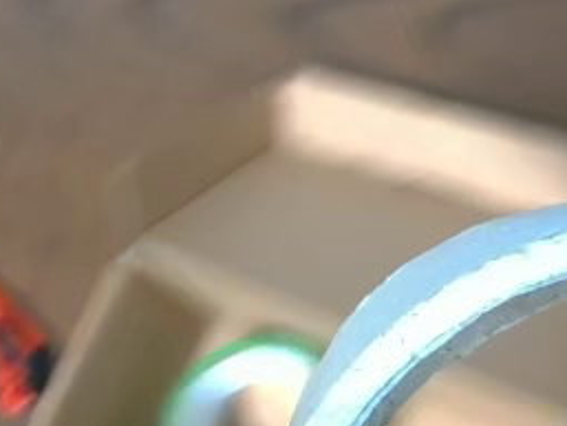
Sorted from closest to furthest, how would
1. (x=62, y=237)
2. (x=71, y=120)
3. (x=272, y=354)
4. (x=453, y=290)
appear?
(x=453, y=290), (x=272, y=354), (x=62, y=237), (x=71, y=120)

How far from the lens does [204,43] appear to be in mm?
461

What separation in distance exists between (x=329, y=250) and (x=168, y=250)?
0.222ft

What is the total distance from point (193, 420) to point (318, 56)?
0.226m

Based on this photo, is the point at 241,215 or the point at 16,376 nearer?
the point at 241,215

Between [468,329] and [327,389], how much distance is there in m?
0.017

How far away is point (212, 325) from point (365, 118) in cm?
13.7

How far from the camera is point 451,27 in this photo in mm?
415

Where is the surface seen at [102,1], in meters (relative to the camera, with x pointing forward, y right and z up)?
(0.497, -0.123, 0.144)

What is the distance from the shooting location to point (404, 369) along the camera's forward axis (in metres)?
0.074

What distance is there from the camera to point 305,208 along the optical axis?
334 millimetres

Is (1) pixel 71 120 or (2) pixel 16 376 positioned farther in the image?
(1) pixel 71 120

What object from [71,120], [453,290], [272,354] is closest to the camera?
[453,290]

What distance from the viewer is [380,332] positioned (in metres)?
0.077

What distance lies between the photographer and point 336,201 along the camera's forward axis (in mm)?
342

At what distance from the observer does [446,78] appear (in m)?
0.404

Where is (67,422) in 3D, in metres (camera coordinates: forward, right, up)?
(0.293, -0.088, -0.086)

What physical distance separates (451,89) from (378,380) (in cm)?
34.8

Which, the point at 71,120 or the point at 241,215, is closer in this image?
the point at 241,215

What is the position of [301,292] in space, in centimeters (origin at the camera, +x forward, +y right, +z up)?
(27.8, 0.7, -3.1)

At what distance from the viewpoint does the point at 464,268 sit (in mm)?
77

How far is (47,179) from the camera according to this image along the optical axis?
0.455 meters

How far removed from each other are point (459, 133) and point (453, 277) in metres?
0.297
